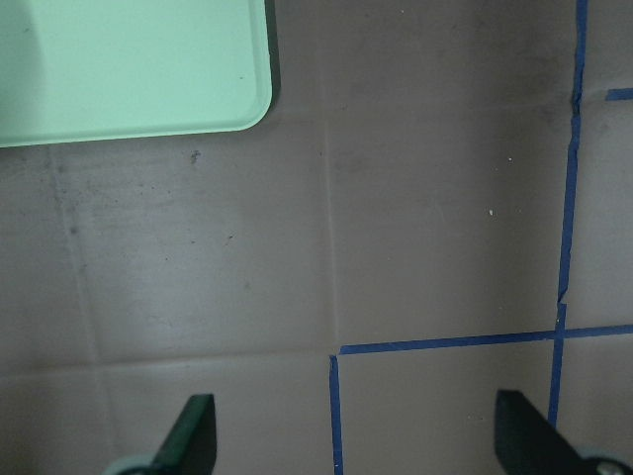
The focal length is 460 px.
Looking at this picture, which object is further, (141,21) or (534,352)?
(534,352)

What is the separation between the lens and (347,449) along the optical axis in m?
0.501

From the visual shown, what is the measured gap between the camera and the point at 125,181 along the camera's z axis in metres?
0.421

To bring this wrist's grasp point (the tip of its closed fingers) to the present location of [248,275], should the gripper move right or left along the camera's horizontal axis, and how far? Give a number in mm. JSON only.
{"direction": "left", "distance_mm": 79}

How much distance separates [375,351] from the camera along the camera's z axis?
0.472m

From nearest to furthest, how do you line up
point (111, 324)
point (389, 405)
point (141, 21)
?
point (141, 21), point (111, 324), point (389, 405)

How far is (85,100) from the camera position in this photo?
1.314ft

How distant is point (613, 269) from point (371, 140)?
0.909 feet

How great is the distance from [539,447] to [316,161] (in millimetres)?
335

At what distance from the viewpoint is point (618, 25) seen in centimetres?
39.8

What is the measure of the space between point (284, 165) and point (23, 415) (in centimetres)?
37.8

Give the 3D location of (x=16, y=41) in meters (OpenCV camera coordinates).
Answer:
(-0.256, -0.168, 0.387)

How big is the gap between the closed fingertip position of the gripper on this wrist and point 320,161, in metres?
0.292

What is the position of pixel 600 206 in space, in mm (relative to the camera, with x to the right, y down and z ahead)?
(272, -31, 440)

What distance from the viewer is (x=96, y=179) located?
0.419 m

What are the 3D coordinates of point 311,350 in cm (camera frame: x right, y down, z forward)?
(-0.7, 11.4, 46.9)

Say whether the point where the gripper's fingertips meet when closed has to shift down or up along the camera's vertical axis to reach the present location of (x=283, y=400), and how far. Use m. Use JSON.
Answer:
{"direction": "down", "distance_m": 0.112}

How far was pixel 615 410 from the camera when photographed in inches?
19.66

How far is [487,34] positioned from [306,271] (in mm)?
268

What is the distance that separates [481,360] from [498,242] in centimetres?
12.7

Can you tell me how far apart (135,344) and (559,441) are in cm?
42.8

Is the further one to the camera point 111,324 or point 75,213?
point 111,324

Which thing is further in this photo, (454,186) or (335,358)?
(335,358)

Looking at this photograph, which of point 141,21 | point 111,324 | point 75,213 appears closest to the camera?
point 141,21

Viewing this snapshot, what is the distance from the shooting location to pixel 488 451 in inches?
19.99

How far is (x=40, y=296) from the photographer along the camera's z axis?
44.5cm

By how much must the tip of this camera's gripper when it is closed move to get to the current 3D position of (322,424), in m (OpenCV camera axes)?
(-0.007, 0.140, 0.331)
